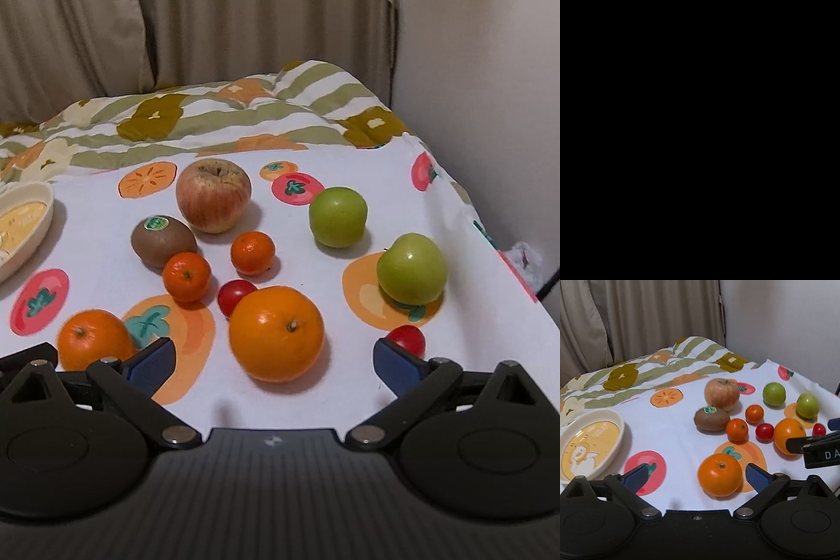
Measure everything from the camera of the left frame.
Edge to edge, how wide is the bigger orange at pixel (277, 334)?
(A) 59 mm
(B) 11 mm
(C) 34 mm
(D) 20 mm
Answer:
A
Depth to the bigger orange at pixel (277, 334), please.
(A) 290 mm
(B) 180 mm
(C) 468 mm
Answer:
B
